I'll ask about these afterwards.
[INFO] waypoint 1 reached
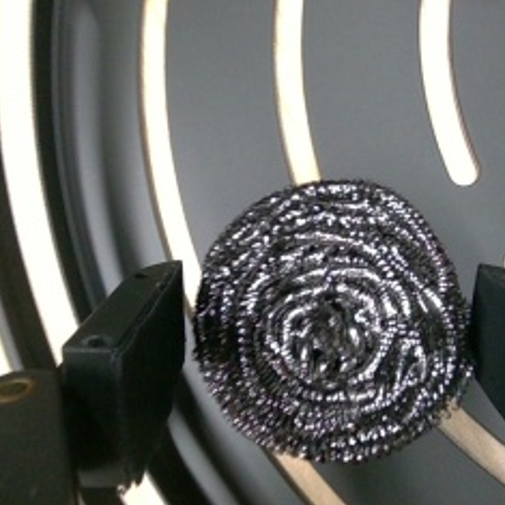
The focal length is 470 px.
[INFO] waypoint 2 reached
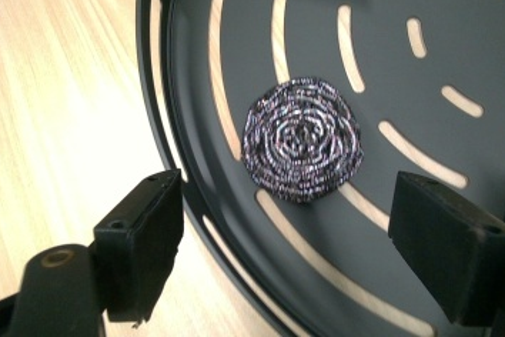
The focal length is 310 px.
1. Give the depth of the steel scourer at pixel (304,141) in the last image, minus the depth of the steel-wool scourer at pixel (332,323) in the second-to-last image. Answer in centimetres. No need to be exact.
6
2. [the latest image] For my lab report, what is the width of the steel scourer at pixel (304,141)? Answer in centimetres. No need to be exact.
5
